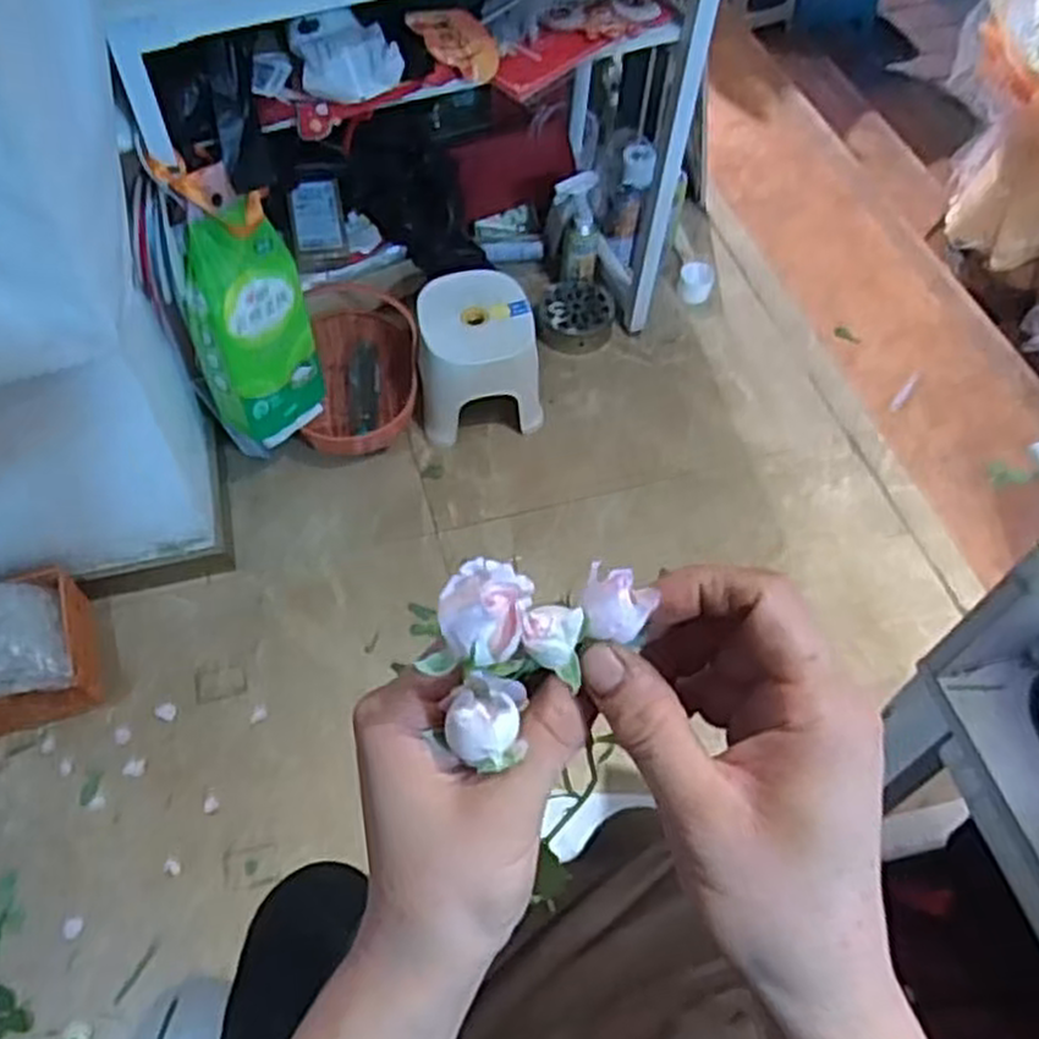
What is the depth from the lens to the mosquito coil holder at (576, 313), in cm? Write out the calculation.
Edge pixels: (536, 317), (615, 317)
Real size across the line of sight ≈ 14.6 cm
Size in the image = 615 − 536 = 79 px
Focal length ≈ 890 px
Depth = focal length × real size ÷ size in the image = 890 × 14.6 ÷ 79 = 164.5 cm
